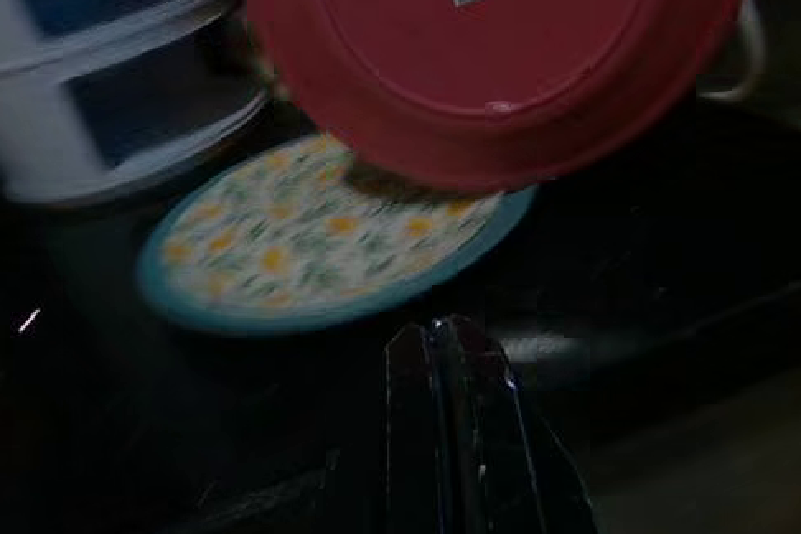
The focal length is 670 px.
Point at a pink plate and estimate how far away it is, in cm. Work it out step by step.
Pixel: (487, 23)
Edges: (254, 26), (729, 26)
Size in pixels = 729 - 254 = 475 px
Real size: about 21.5 cm
Depth = focal length * real size / size in pixels = 670 * 21.5 / 475 = 30.3 cm
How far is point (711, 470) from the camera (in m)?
0.32
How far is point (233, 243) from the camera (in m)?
0.35
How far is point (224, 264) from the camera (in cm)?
33.6
